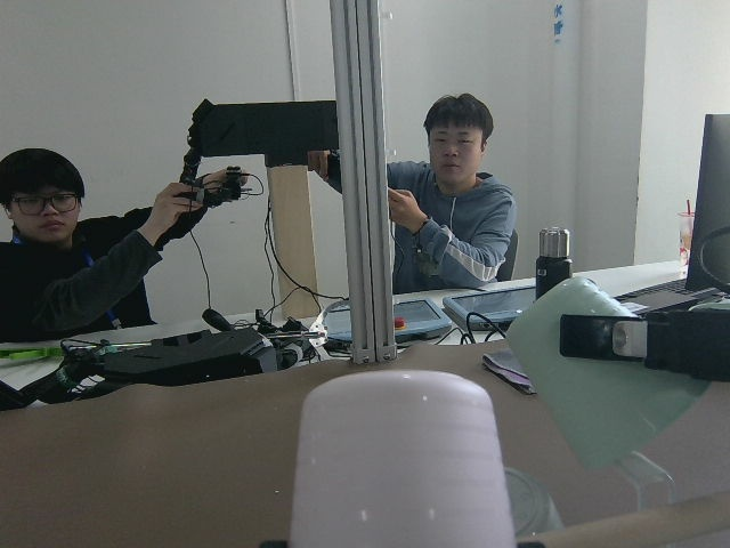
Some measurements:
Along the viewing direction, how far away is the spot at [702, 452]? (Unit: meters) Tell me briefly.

Approximately 0.53 m.

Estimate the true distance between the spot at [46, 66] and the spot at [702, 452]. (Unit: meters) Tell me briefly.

~2.75 m

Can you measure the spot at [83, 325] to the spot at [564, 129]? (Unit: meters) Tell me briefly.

~2.31 m

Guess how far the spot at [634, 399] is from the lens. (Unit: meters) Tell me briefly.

0.25 m, roughly.

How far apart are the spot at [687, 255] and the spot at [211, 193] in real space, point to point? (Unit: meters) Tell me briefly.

About 1.37 m, straight-line.

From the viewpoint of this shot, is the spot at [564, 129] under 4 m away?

Yes

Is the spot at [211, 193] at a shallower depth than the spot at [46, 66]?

Yes

